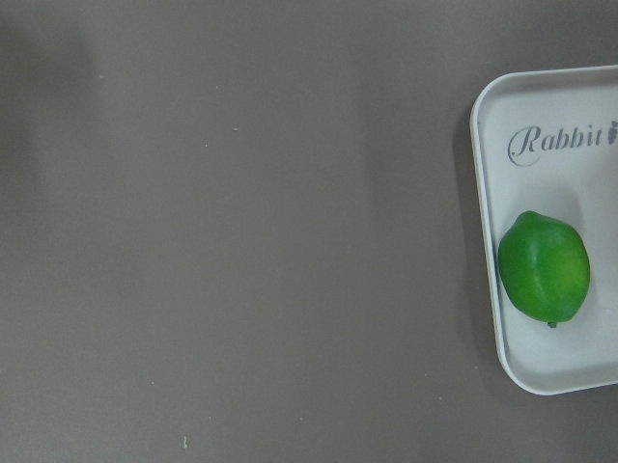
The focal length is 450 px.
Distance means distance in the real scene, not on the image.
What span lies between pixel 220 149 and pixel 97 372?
0.539 feet

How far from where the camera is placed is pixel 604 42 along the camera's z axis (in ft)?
1.073

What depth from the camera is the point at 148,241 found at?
0.289 m

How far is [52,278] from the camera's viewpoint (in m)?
0.282

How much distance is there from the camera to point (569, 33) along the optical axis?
12.74 inches

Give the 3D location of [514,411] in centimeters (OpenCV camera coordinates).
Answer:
(14.7, 12.7, 32.0)

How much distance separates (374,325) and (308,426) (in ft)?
0.266

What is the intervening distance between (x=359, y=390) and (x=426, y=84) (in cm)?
21.6

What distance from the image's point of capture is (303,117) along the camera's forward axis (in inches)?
11.85

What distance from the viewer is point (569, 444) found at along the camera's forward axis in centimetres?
32.4

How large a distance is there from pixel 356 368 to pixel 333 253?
0.265 ft

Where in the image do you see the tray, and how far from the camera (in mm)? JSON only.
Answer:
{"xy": [488, 192], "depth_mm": 313}

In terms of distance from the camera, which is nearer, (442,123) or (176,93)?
(176,93)

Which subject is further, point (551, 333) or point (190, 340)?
point (551, 333)

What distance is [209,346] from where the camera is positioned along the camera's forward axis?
0.965 feet

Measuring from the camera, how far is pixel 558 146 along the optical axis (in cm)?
32.0

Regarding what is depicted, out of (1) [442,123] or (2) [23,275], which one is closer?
(2) [23,275]

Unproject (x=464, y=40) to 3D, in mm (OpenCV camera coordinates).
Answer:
(109, -135, 314)
